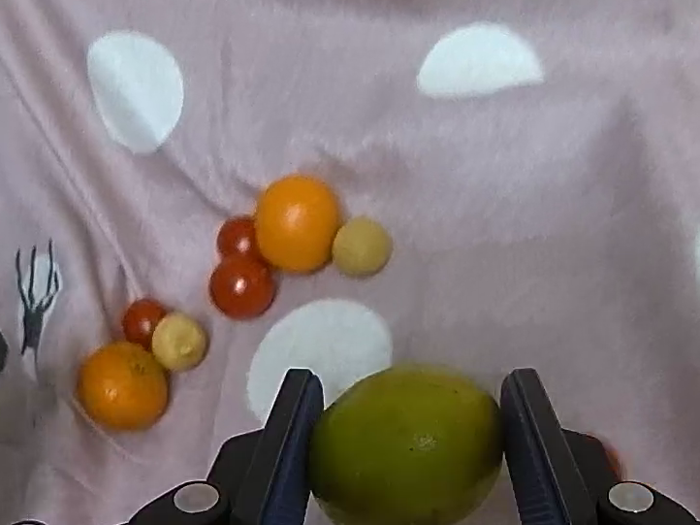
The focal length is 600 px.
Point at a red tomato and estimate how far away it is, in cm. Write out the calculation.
Pixel: (240, 282)
Opposite edges: (211, 280), (275, 296)
Span in the image = √((275 - 211)² + (296 - 280)²) = 66 px
Physical span ≈ 3.2 cm
Depth = focal length · physical span / span in the image = 600 · 3.2 / 66 = 29.1 cm
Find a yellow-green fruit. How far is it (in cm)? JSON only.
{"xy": [407, 448], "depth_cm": 9.8}
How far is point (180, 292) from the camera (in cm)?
29.9
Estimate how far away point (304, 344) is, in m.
0.26
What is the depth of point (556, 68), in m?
0.31
